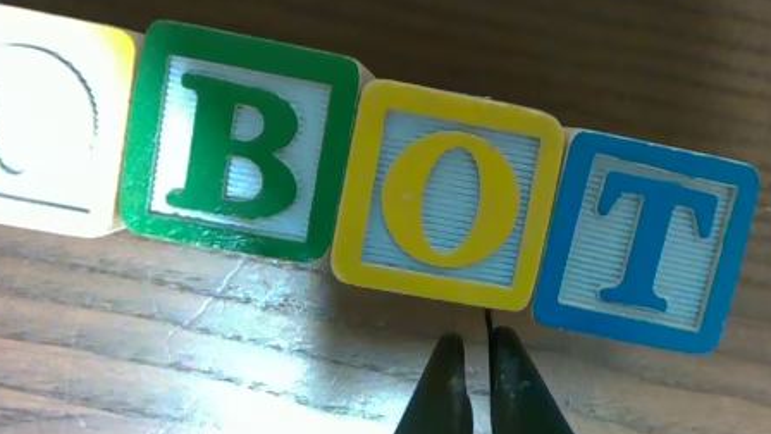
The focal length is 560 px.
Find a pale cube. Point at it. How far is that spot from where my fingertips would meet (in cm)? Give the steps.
Where the fingertips would meet: pixel (465, 384), depth ≈ 9.5 cm
Pale cube: pixel (16, 112), depth ≈ 7.3 cm
Forward = object depth − fingertip depth = 7.3 − 9.5 = -2.2 cm
Right of the fingertips ≈ -5.9 cm
Down from the fingertips ≈ -4.4 cm
Distance = √(forward² + right² + down²) = √((-2.2)² + (-5.9)² + (-4.4)²) = 7.7 cm
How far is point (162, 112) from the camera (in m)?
0.076
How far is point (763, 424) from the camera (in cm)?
11.8
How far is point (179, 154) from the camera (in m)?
0.076
